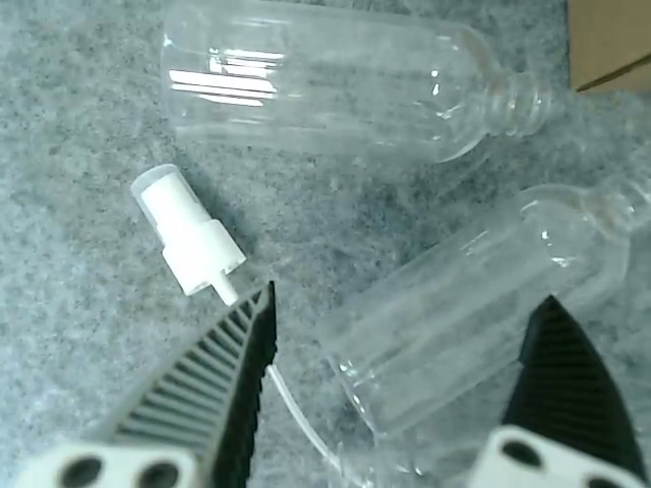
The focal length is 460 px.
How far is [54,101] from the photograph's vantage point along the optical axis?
17.4 centimetres

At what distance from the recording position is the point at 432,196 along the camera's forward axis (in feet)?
0.532

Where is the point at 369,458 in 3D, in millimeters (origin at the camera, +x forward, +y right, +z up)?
(169, 17, -77)

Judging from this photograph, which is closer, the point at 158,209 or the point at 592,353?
the point at 592,353

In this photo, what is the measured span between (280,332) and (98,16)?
0.451 ft

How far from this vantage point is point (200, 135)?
6.57 inches

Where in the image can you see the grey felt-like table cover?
[82,131]

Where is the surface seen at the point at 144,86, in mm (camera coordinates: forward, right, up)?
(169, -65, 59)

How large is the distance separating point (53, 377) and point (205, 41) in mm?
138

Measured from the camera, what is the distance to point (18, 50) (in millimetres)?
175

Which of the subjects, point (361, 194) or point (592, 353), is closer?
point (592, 353)

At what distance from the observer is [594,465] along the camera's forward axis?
73 mm

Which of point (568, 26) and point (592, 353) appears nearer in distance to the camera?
point (592, 353)

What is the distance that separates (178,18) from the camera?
0.168m

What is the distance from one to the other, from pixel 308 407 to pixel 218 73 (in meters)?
0.125

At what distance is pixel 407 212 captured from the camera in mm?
163

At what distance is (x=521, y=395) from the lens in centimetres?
8.9

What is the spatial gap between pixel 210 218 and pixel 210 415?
0.282 feet
